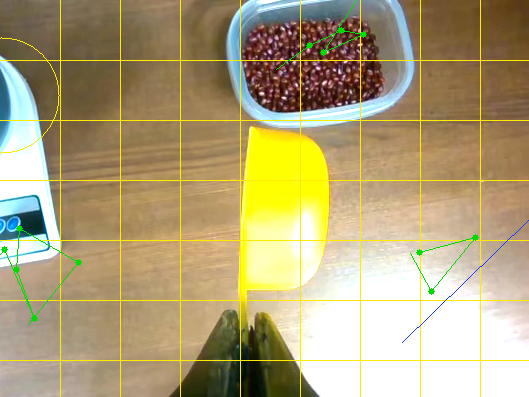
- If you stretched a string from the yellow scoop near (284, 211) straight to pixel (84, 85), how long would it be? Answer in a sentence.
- The estimated distance from pixel (84, 85) to the yellow scoop near (284, 211) is 34.6 cm.
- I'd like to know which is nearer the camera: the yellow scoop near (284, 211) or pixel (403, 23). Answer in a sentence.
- Weighing the yellow scoop near (284, 211) against pixel (403, 23) for camera distance, the nearer is the yellow scoop near (284, 211).
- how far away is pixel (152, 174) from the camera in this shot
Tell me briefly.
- Pixel (152, 174) lies at roughly 36.7 cm from the camera.
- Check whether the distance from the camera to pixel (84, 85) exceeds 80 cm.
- No.
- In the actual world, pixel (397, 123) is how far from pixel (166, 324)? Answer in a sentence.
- Measured point to point, pixel (397, 123) and pixel (166, 324) are 32.5 cm apart.
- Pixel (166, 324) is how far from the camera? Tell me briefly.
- Pixel (166, 324) appears at a camera distance of 36.1 cm.
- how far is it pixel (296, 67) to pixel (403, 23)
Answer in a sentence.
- A string stretched from pixel (296, 67) to pixel (403, 23) would measure 10.1 cm.
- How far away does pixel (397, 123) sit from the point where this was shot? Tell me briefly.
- In camera coordinates, pixel (397, 123) has a depth of 39.6 cm.
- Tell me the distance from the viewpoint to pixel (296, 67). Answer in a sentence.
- The distance between the camera and pixel (296, 67) comes out to 34.2 cm.
